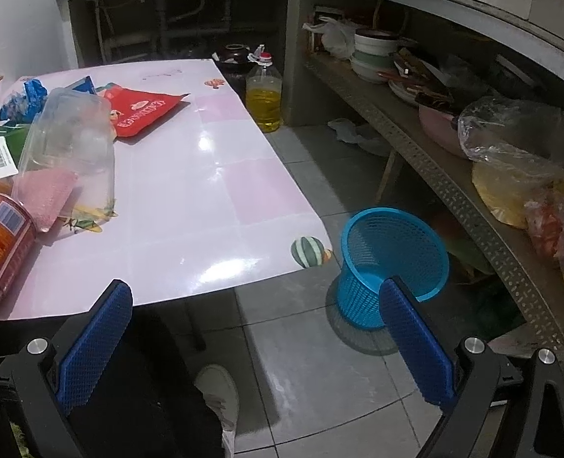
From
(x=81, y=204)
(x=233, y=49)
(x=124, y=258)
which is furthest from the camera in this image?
(x=233, y=49)

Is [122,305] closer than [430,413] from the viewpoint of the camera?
Yes

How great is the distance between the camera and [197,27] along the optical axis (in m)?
1.28

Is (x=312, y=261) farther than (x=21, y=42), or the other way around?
(x=21, y=42)

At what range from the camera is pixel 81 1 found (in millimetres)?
899

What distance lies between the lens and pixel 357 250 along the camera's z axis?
757 millimetres

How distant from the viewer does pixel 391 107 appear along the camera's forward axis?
0.75 meters

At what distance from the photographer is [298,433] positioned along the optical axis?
0.54 meters

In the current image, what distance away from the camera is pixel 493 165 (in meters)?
0.36

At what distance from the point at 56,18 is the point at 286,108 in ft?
3.68

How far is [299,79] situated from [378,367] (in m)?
1.09

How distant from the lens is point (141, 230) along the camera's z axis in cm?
25.5

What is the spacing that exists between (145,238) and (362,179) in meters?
0.98

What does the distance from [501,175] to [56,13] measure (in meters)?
1.57

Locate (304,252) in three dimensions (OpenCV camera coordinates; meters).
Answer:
(0.019, 0.020, 0.260)

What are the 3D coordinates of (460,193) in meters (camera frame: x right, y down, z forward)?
(0.358, -0.062, 0.531)

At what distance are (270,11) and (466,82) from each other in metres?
1.16

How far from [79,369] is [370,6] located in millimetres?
1370

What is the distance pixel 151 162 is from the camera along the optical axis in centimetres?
32.4

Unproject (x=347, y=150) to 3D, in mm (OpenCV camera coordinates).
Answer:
(279, -325, 1234)

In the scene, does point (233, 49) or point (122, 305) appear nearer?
point (122, 305)

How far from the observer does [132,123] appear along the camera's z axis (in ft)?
1.23

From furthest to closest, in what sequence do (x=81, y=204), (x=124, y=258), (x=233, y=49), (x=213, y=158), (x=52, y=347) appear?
(x=233, y=49), (x=213, y=158), (x=81, y=204), (x=124, y=258), (x=52, y=347)
